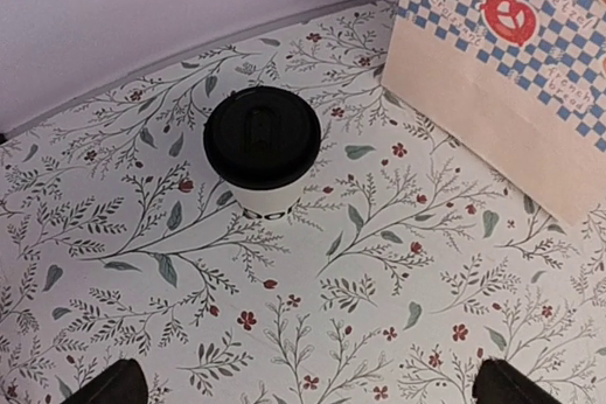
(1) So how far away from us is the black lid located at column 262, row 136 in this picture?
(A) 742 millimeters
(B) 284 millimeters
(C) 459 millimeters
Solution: B
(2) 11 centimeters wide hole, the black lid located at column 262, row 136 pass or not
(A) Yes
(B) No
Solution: A
